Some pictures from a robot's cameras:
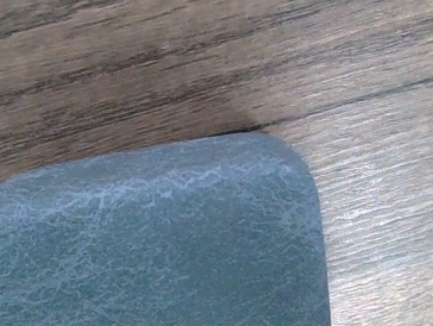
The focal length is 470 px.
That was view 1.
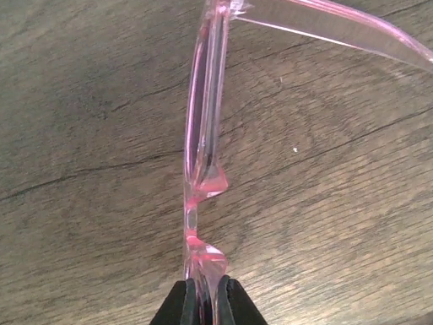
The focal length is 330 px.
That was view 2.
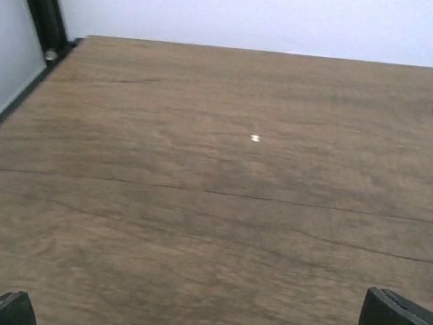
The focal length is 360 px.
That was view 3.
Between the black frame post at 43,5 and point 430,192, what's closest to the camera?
Point 430,192.
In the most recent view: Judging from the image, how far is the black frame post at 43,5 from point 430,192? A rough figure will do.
0.44m.
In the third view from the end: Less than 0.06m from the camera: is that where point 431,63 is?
No.
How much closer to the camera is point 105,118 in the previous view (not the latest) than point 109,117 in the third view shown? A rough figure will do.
0.19m.
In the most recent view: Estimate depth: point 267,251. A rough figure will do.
0.21m.
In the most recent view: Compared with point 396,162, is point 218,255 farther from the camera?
No.
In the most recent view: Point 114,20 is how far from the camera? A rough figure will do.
0.44m.
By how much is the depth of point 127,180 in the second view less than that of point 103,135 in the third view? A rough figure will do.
0.17m.
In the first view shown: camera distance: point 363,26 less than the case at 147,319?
No.
